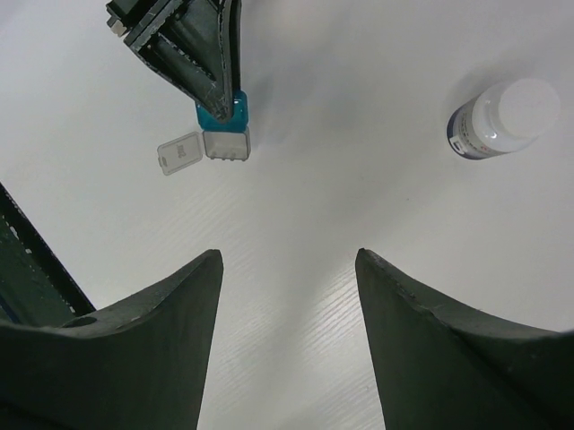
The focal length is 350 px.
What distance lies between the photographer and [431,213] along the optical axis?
31.4cm

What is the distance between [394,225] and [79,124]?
0.32 meters

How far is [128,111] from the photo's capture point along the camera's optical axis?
1.123ft

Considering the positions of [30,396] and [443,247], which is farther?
[443,247]

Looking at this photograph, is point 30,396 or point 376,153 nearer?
point 30,396

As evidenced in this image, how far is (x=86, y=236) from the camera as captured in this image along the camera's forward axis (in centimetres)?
35.4

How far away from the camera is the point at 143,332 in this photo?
0.238ft

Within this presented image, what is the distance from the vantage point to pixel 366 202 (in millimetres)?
320

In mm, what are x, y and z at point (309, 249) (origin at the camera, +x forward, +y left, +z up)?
(328, -18, -30)

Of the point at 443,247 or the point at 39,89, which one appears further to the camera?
the point at 39,89

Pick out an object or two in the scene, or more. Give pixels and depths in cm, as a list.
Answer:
- small white capped bottle (502, 116): 22.6 cm
- grey cube (226, 145): 29.4 cm
- teal cube (238, 122): 28.1 cm

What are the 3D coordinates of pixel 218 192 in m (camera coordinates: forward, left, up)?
(0.336, 0.069, 0.024)

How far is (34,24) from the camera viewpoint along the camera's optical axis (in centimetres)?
34.9

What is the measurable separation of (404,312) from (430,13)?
0.31 metres

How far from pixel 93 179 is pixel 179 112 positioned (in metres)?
0.11

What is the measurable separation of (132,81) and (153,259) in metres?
0.18

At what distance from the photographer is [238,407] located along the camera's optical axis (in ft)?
1.13

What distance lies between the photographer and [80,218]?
0.35m
